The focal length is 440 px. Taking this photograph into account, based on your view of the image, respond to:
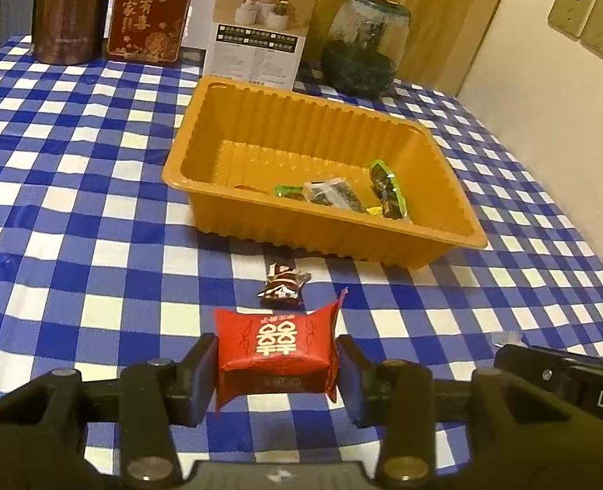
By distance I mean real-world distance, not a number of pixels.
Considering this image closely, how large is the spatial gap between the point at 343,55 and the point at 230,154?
0.295m

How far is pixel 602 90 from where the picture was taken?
0.525 meters

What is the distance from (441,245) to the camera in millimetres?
368

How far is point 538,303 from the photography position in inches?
16.73

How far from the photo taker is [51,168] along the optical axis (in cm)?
35.7

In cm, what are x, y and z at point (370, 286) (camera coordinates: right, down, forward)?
(5.9, 3.6, 37.2)

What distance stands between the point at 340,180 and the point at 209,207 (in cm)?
15.7

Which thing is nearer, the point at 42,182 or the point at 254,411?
the point at 254,411

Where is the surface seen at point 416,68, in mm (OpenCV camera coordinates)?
(231, -346, 793)

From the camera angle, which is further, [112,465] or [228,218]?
[228,218]

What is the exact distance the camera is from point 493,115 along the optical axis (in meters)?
0.761

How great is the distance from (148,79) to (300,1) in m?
0.231

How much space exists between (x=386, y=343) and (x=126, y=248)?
0.710 ft

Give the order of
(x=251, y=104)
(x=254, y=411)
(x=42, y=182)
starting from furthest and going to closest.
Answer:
(x=251, y=104), (x=42, y=182), (x=254, y=411)

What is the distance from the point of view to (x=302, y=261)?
0.372m

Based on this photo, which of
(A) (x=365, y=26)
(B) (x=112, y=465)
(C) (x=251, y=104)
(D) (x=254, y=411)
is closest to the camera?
(B) (x=112, y=465)

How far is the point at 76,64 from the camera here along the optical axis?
20.37 inches

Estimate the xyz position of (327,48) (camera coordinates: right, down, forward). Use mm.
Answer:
(44, -316, 652)

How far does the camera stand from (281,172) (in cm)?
46.4

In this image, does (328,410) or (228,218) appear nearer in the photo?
(328,410)

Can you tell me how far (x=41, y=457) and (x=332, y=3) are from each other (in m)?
0.757

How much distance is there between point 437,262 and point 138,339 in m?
0.293

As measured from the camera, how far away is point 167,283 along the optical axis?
31.3 centimetres
